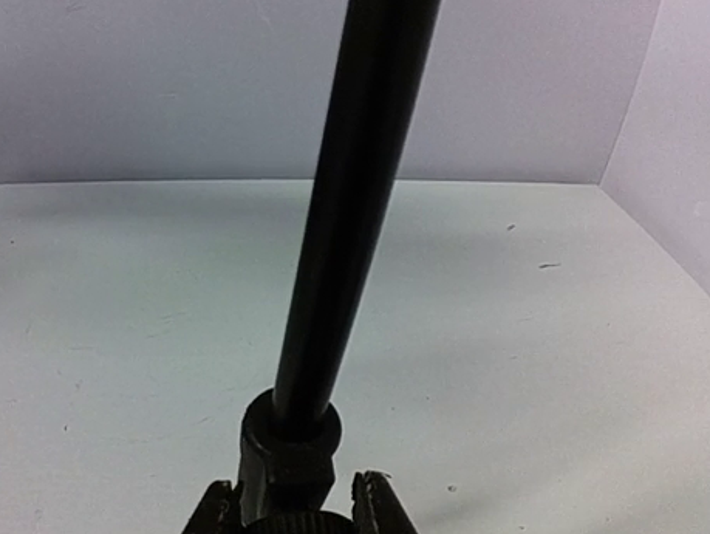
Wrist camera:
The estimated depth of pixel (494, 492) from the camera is 11.0 inches.
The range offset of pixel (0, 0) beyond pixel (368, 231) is 10.7 inches.
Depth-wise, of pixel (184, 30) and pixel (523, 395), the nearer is pixel (523, 395).
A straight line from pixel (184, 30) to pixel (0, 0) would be 6.7 inches long.
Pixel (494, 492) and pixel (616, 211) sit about 17.4 inches from each other.
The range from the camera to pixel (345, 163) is 2.5 inches.
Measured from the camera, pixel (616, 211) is 23.6 inches away.
